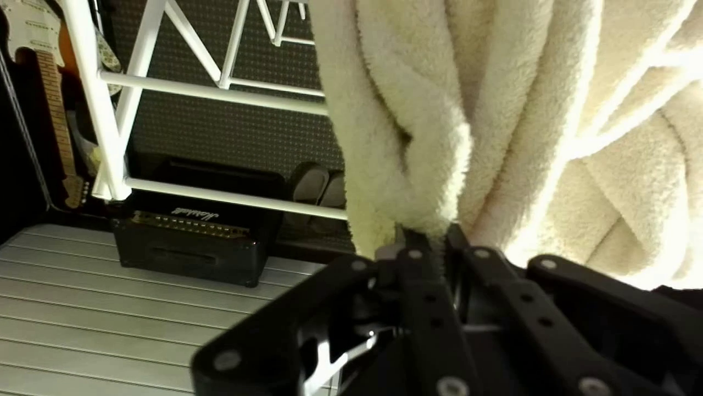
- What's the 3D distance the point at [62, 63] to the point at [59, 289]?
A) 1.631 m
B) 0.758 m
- B) 0.758 m
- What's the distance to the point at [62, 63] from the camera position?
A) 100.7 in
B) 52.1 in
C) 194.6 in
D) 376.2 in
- B) 52.1 in
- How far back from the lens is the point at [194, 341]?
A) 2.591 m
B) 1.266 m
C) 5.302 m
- B) 1.266 m
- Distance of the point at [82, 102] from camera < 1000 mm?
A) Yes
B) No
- B) No
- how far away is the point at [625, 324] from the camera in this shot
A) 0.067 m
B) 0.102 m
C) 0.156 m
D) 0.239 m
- B) 0.102 m
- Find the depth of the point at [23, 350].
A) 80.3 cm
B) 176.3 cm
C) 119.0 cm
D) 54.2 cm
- C) 119.0 cm
